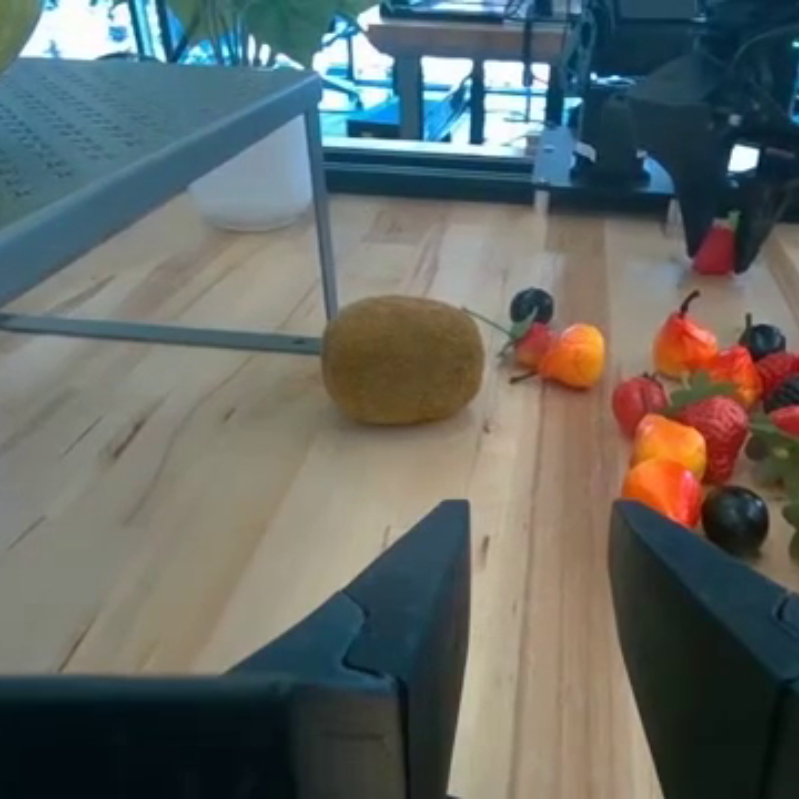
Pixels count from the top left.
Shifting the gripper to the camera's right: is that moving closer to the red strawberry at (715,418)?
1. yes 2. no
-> 1.
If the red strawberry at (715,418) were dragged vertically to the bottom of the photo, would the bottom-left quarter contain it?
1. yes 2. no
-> 2.
